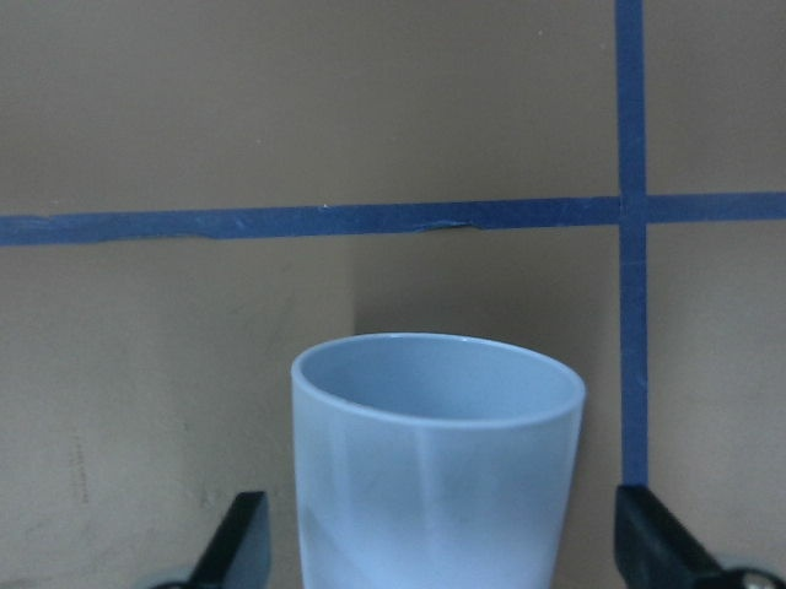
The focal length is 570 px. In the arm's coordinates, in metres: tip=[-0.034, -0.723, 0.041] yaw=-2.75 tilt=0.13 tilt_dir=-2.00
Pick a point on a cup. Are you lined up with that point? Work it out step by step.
Cup: pixel (435, 479)
Where the gripper would land: (438, 501)
Gap right in the image ≈ -0.003 m
Gap up in the image ≈ 0.011 m
Image right, in the arm's axes = (cos(yaw), sin(yaw)) = (cos(-2.75), sin(-2.75)) = (-0.924, -0.382)
Image up, in the arm's axes = (-sin(yaw), cos(yaw)) = (0.382, -0.924)
Move = gap right * image right + gap up * image up = -0.003 * (-0.924, -0.382) + 0.011 * (0.382, -0.924) = (0.007, -0.009) m
Goal = tip + move = (-0.034, -0.723) + (0.007, -0.009) = (-0.027, -0.732) m
Distance to move = sqrt(0.007^2 + (-0.009)^2) = 0.011 m
Lined up (within 0.02 m)? 0.011 < 0.02, so yes
